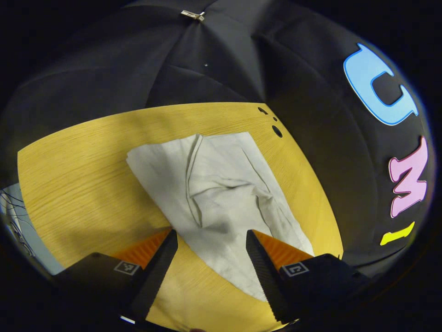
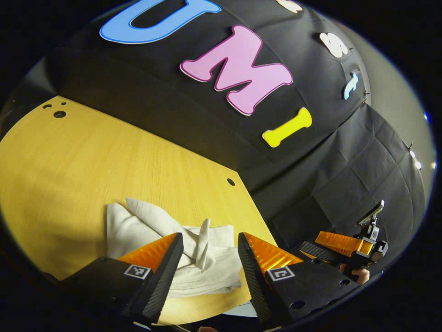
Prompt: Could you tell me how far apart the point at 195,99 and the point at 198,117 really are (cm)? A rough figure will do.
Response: About 9 cm.

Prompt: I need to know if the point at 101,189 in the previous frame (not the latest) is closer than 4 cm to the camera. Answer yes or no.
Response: No.

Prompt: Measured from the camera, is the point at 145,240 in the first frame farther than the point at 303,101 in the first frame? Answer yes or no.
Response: No.

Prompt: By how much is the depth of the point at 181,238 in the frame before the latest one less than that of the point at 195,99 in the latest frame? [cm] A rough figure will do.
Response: 32 cm.

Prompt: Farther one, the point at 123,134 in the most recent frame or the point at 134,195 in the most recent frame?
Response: The point at 123,134 in the most recent frame.

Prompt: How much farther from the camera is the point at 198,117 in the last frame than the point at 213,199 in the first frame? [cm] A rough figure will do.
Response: 35 cm.

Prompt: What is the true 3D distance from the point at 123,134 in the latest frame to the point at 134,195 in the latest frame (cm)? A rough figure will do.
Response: About 29 cm.

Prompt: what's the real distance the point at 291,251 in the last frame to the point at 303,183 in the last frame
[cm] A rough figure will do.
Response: About 52 cm.

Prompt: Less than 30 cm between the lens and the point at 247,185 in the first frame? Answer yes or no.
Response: Yes.

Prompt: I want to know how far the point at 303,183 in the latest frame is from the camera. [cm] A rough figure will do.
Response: About 87 cm.

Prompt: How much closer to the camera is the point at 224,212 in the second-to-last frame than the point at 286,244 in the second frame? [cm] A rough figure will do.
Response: 62 cm.

